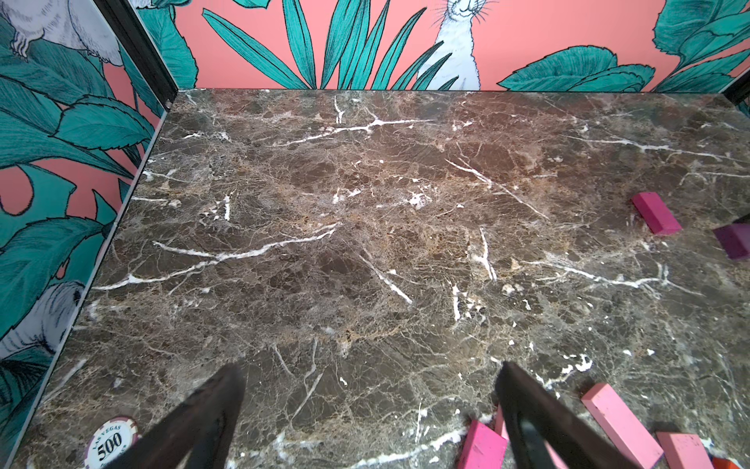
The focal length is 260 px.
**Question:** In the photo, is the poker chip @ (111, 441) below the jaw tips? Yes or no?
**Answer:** Yes.

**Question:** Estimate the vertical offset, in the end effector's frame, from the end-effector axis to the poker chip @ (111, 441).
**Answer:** 7.0 inches down.

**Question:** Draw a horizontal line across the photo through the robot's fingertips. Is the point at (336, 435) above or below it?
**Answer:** Below.

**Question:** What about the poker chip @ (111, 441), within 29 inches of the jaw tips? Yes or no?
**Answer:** Yes.

